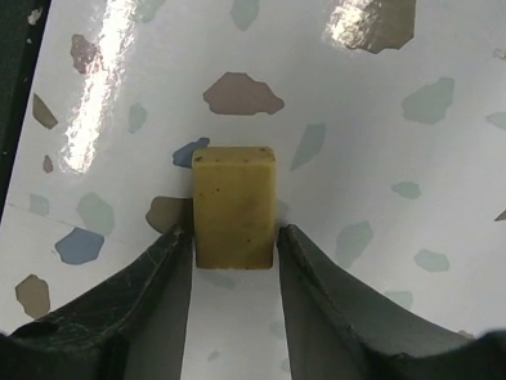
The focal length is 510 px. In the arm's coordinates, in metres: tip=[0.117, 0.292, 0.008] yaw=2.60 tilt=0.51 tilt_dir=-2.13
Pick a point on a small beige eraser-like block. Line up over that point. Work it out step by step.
Small beige eraser-like block: at (234, 179)
Going straight down, the gripper lands at: (233, 236)
Offset right in the image ≈ 0.000 m
Offset up in the image ≈ 0.021 m
Image right, in the arm's axes = (cos(yaw), sin(yaw)) = (cos(2.60), sin(2.60)) = (-0.857, 0.516)
Image up, in the arm's axes = (-sin(yaw), cos(yaw)) = (-0.516, -0.857)
Move = offset right × image right + offset up × image up = 0.000 × (-0.857, 0.516) + 0.021 × (-0.516, -0.857) = (-0.011, -0.018) m
New position = tip + move = (0.117, 0.292) + (-0.011, -0.018) = (0.106, 0.274) m
Length of the move = √((-0.011)² + (-0.018)²) = 0.021 m
Already lined up (within 0.02 m)? 0.021 ≥ 0.02, so no
